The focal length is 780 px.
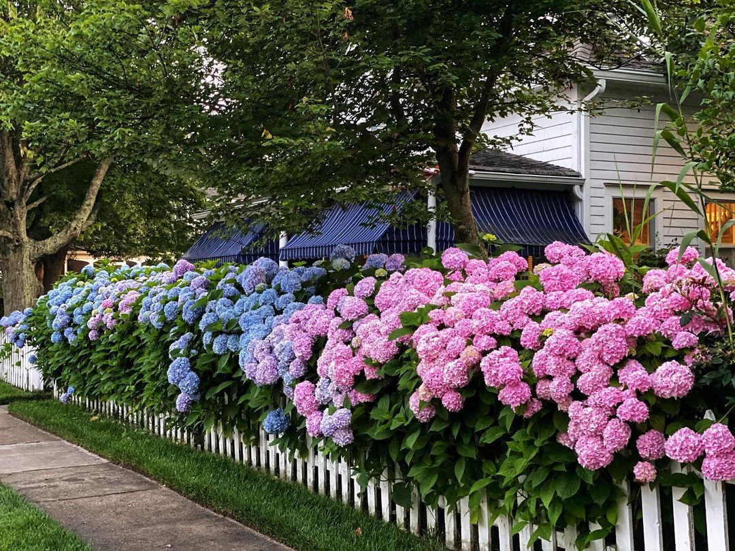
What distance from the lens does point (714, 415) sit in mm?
2982

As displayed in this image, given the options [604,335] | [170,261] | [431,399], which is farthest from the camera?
[170,261]

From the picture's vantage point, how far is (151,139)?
17.7ft

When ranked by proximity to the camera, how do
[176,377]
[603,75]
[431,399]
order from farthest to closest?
[603,75] → [176,377] → [431,399]

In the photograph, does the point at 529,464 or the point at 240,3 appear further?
the point at 240,3

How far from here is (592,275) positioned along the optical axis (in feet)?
12.5

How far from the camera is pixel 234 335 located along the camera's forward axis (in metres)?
5.66

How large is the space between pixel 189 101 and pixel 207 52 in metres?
0.37

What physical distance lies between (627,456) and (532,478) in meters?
0.41

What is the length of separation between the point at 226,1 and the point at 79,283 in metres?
5.51

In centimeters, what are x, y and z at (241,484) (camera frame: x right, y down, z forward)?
(-85, 142, 529)

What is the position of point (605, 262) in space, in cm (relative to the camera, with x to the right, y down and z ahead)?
(115, -6, 377)

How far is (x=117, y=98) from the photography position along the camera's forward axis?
17.7 feet

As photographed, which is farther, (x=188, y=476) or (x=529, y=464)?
(x=188, y=476)

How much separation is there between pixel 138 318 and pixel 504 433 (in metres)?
4.62

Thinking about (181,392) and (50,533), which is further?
(181,392)

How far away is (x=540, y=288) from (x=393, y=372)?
0.88 meters

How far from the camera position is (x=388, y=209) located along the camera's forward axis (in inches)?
462

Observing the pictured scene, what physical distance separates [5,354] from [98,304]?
183 inches

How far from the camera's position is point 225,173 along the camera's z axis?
5.46 m

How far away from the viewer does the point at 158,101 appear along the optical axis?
530 centimetres

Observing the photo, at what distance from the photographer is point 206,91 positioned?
18.2 feet

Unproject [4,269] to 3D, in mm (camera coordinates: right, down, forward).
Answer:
(-7095, -126, 15242)
